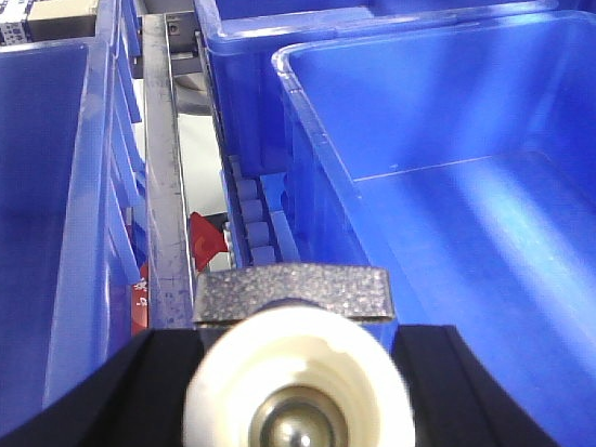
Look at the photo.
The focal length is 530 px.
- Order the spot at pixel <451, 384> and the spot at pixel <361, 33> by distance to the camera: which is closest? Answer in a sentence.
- Out of the spot at pixel <451, 384> and the spot at pixel <361, 33>, closest to the camera is the spot at pixel <451, 384>.
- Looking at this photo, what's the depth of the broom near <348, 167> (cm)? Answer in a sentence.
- I can't answer that: there isn't a broom in the photo.
